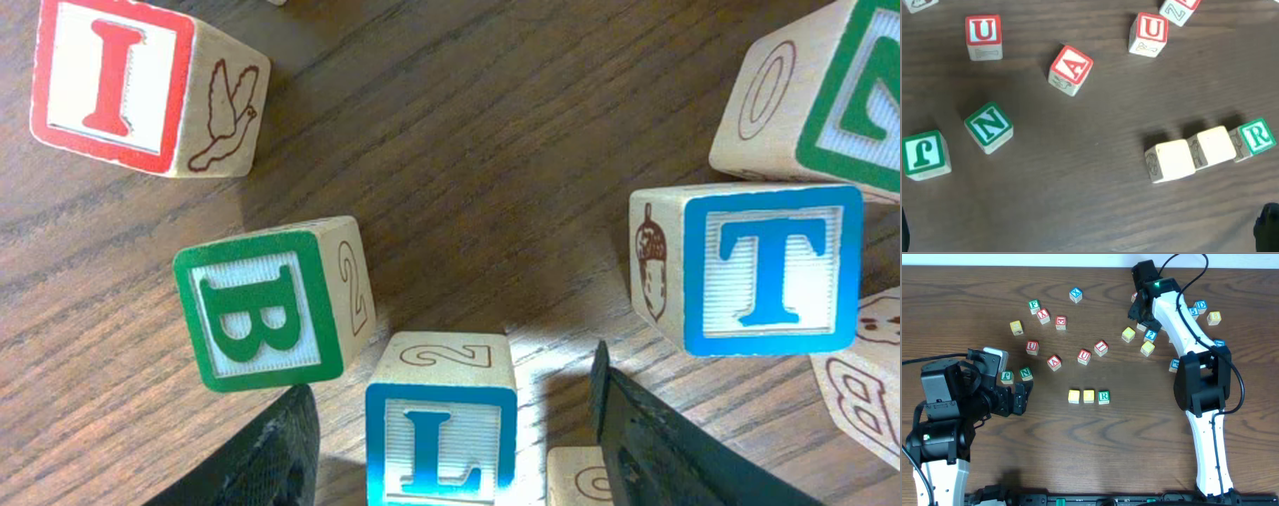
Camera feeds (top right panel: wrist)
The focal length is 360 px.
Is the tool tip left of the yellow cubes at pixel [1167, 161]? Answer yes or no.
Yes
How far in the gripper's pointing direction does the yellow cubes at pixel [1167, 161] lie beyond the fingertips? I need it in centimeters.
17.6 cm
